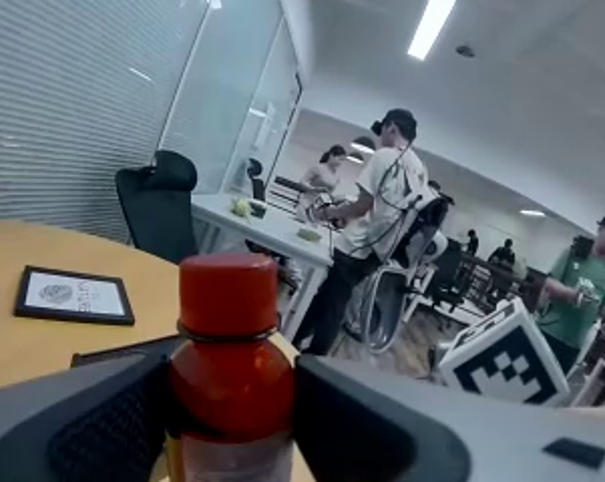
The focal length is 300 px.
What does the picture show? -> A gripper holds a bottle near a table in an office-like room, with several people and some equipment in the background.
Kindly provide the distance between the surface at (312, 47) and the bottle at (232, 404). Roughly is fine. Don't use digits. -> Four hundred twelve centimetres
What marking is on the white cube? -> A black-and-white square marker pattern
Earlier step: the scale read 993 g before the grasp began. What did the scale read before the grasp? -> The scale read 993 g.
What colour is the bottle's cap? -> The bottle's cap is red.
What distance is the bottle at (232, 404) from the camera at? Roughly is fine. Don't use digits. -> Eight centimetres
